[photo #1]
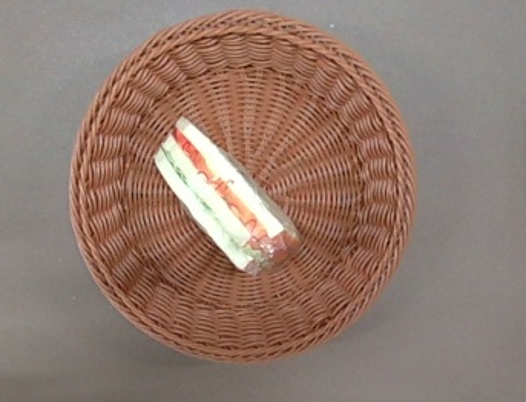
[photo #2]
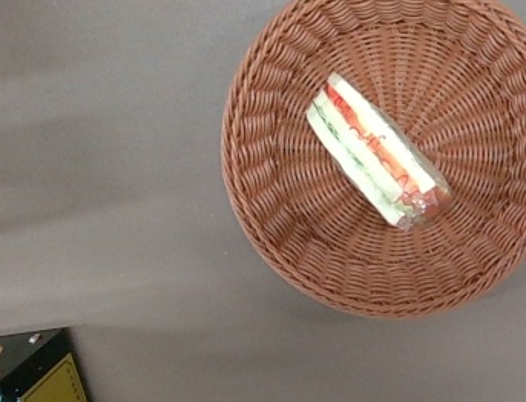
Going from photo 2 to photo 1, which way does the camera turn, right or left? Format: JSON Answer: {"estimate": "right"}
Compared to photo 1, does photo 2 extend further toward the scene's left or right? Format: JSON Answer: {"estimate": "left"}
